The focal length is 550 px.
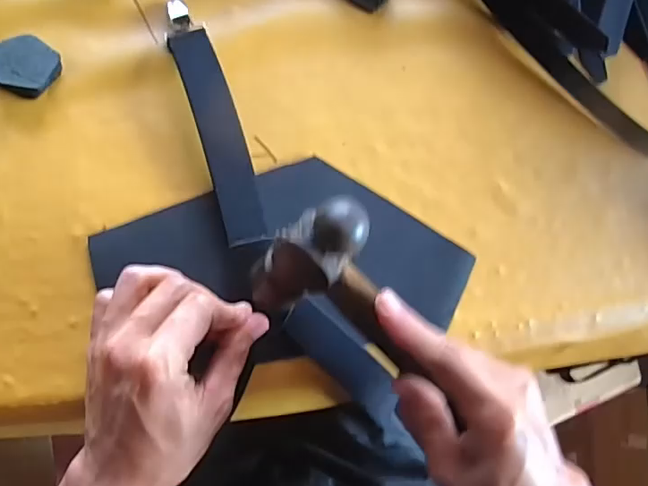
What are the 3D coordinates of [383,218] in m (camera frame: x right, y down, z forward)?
(0.036, -0.015, 0.332)

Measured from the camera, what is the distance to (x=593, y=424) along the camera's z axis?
1.047m

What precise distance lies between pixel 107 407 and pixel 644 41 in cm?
48.3

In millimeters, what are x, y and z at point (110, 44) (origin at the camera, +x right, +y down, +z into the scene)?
(-132, -134, 325)

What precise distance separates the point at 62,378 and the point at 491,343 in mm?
261

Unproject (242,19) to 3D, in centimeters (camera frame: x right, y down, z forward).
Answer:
(-4.9, -15.1, 34.7)

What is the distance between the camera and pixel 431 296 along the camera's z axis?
327 mm

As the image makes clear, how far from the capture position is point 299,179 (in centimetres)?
32.8

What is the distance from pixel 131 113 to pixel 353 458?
0.343 m

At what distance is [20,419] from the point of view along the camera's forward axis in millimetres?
281

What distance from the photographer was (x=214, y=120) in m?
0.317

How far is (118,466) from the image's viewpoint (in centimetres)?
24.3

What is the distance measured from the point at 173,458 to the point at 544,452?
0.187m

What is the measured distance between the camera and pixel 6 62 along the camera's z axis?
30.3cm

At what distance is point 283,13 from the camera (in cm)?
35.3

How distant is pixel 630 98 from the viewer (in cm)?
38.1
